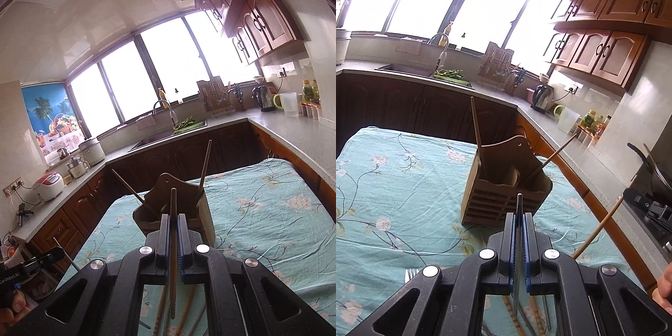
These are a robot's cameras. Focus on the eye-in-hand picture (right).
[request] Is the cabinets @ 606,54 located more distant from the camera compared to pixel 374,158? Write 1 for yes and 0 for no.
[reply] 1
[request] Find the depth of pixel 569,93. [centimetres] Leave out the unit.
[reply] 176.6
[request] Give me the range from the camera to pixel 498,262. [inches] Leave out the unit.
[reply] 3.1
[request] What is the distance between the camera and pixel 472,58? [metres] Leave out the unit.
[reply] 1.469
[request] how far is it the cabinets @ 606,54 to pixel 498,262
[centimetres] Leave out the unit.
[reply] 153.7
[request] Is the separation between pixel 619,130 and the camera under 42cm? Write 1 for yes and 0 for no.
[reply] 0
